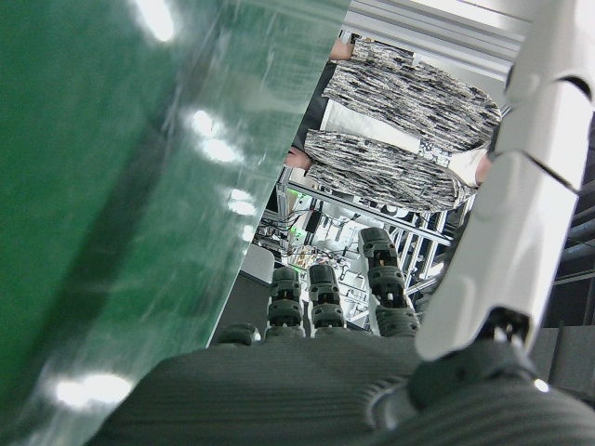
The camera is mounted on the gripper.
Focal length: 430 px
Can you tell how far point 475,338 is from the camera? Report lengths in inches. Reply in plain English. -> Point 475,338 is at a depth of 3.1 in.
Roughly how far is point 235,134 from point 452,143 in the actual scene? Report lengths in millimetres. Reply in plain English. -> In the real scene, point 235,134 and point 452,143 are separated by 1523 mm, point to point.
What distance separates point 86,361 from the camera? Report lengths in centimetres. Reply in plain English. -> The camera is separated from point 86,361 by 12.9 cm.
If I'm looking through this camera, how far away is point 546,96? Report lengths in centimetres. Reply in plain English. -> The distance between the lens and point 546,96 is 10.0 cm.
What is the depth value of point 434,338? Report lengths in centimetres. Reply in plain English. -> Point 434,338 sits 8.4 cm from the camera.
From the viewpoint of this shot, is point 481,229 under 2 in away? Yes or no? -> no
